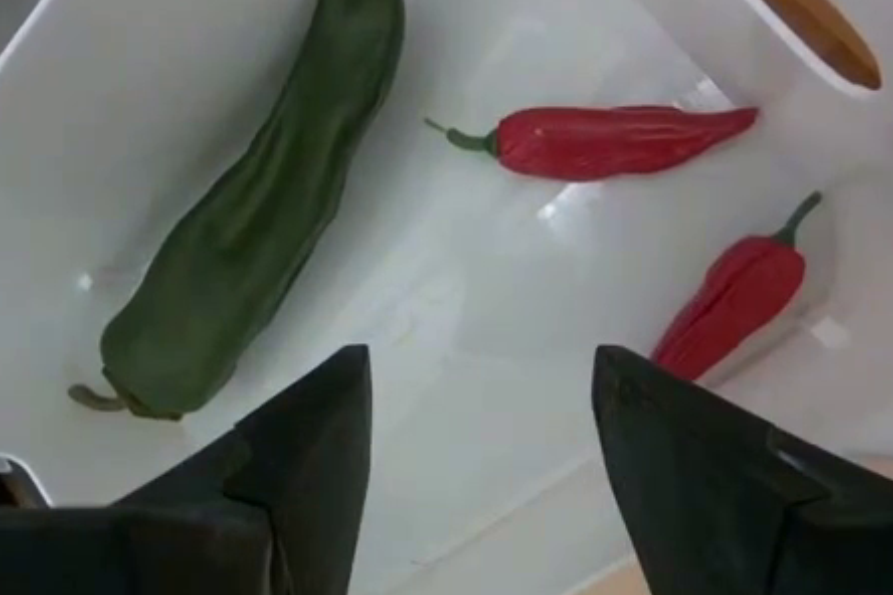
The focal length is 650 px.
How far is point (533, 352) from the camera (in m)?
0.17
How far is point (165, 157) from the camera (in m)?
0.16
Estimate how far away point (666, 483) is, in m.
0.08
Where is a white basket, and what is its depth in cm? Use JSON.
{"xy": [485, 270], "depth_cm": 16.9}
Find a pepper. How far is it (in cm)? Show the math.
Location: (574, 145)
Opposite edges: (453, 143), (719, 143)
Apparent size = 719 - 453 = 266 px
Physical size ≈ 6.3 cm
Distance from the camera = focal length · physical size / apparent size = 650 · 6.3 / 266 = 15.4 cm
